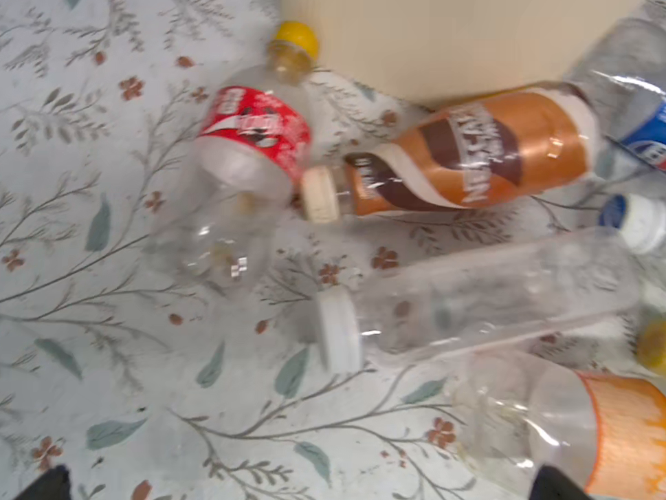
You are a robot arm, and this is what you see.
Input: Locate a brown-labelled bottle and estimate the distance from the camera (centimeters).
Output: (481, 150), 24.7 centimeters
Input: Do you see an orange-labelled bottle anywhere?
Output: yep
